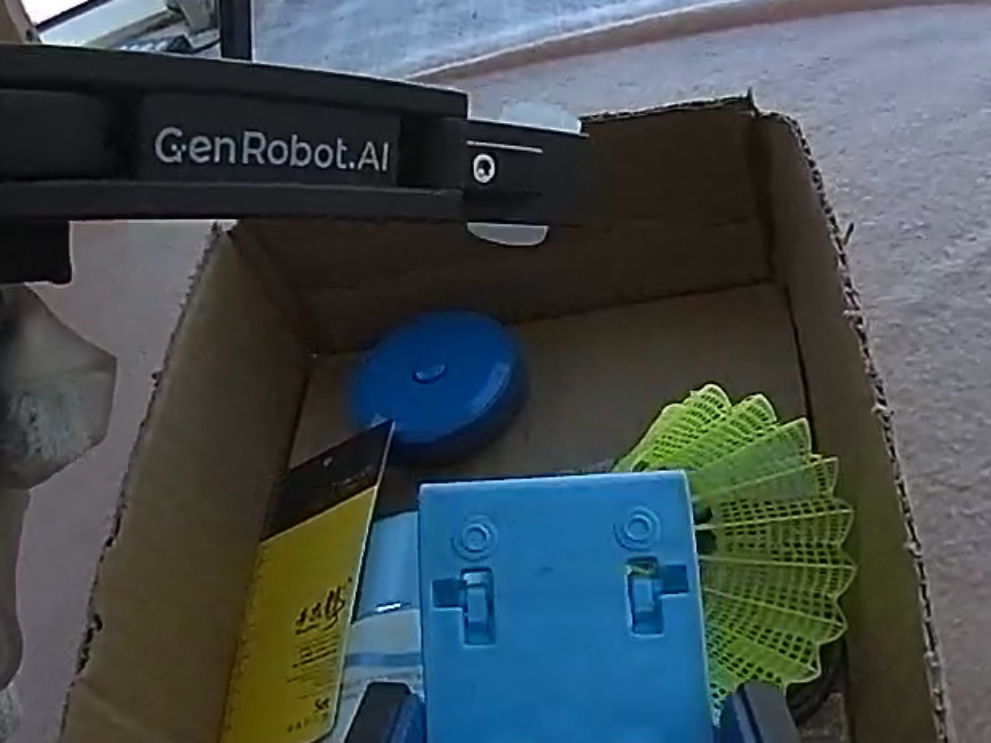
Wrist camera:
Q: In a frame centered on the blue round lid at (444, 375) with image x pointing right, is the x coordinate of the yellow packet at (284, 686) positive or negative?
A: negative
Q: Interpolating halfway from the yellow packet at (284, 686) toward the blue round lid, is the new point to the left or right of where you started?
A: right
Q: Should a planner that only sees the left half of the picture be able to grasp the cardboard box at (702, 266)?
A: no
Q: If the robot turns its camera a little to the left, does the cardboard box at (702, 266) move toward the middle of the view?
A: no
